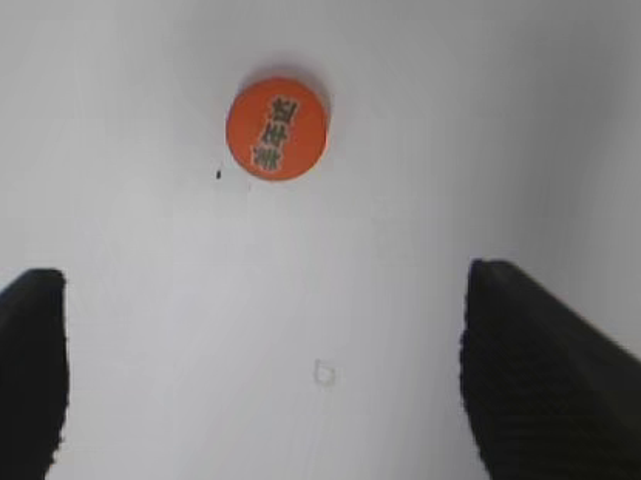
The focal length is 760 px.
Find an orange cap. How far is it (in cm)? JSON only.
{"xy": [277, 119], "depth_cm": 20.4}
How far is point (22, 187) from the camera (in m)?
0.23
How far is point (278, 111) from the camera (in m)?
0.20
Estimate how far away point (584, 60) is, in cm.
21.1
